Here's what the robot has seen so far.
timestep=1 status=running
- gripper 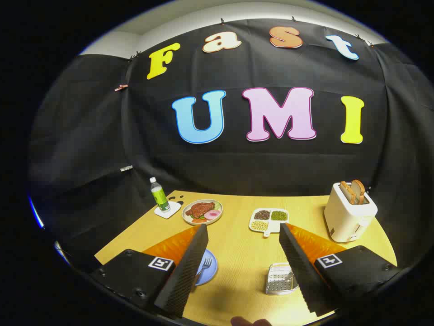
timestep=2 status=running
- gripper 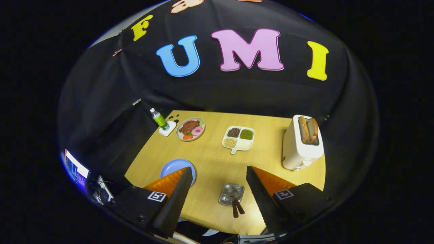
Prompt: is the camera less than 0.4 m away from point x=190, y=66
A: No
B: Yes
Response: A: No

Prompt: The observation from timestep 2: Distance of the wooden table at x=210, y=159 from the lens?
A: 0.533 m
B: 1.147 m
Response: A: 0.533 m

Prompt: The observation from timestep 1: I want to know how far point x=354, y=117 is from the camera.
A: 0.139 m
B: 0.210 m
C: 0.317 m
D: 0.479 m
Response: D: 0.479 m

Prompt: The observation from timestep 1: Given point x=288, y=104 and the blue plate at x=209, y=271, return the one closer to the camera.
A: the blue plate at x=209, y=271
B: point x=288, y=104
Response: A: the blue plate at x=209, y=271

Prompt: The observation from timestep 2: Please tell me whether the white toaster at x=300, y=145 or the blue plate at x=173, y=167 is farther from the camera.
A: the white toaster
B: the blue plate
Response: B: the blue plate

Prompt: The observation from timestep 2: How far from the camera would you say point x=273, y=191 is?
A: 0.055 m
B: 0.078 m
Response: B: 0.078 m

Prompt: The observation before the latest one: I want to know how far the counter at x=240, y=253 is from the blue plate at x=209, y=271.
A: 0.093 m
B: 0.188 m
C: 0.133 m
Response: C: 0.133 m

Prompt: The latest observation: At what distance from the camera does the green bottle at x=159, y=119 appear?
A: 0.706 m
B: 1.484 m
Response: A: 0.706 m

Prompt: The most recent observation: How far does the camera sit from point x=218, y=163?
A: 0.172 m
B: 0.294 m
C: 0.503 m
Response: C: 0.503 m

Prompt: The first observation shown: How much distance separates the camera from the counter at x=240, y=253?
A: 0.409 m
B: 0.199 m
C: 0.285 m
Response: A: 0.409 m

